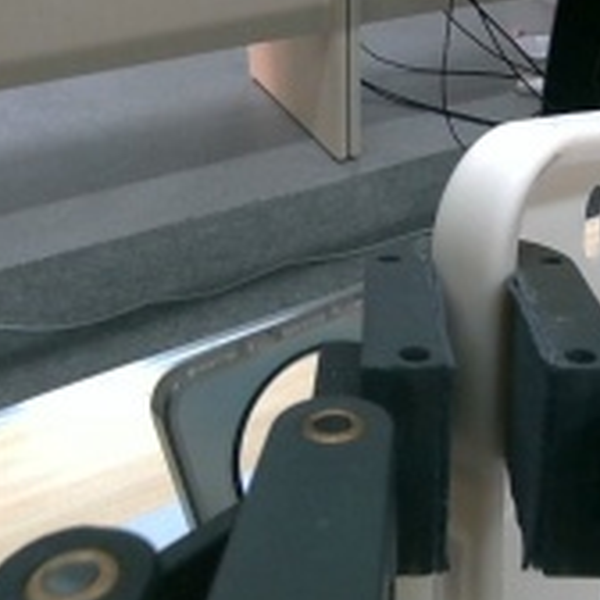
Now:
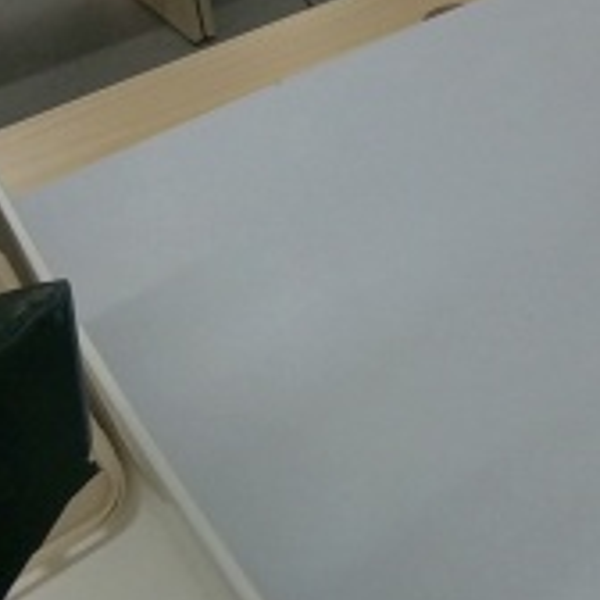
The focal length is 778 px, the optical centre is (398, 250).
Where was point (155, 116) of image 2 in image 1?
hidden
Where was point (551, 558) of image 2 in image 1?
out of view
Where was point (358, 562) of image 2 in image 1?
out of view
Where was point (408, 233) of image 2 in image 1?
out of view
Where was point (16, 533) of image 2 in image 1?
on the gripper
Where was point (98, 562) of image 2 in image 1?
out of view
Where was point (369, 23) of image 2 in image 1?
out of view
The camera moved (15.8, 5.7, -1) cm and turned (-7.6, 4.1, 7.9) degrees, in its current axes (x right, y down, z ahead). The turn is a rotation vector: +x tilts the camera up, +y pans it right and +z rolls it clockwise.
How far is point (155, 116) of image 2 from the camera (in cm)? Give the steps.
Same point in image 1: hidden, so can't triangulate
Estimated depth ≈ 45.6 cm
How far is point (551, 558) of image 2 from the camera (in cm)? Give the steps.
Same point in image 1: out of view, so can't triangulate
Estimated depth ≈ 23.7 cm
